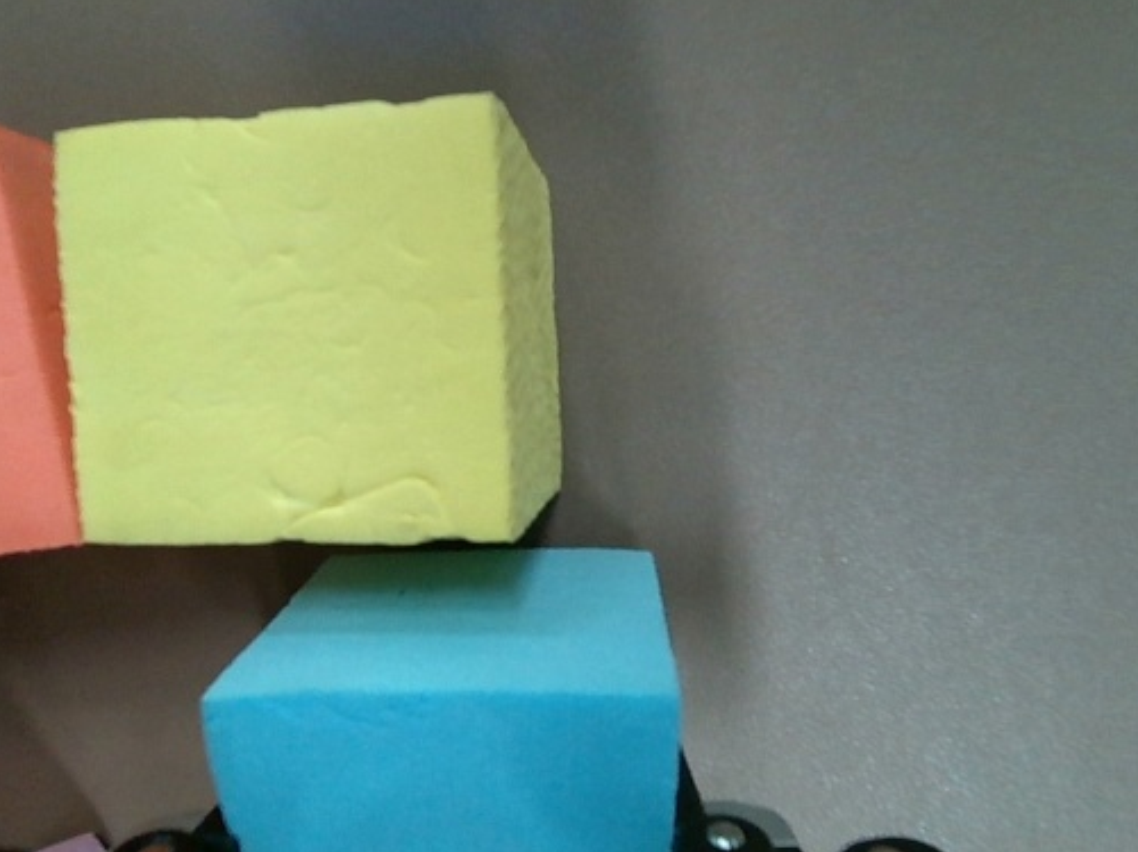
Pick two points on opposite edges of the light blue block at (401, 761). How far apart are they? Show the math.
Actual span ≈ 5.7 cm
Opposite edges: (212, 761), (675, 761)
Apparent span = 675 − 212 = 463 px
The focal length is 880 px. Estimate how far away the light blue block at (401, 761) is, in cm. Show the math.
Depth = focal length × actual span / apparent span = 880 × 5.7 / 463 = 10.8 cm
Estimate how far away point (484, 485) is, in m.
0.117
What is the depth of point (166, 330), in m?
0.121
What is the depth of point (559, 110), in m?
0.171
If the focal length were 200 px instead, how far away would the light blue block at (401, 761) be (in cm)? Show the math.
Depth = focal length × actual span / apparent span = 200 × 5.7 / 463 = 2.5 cm
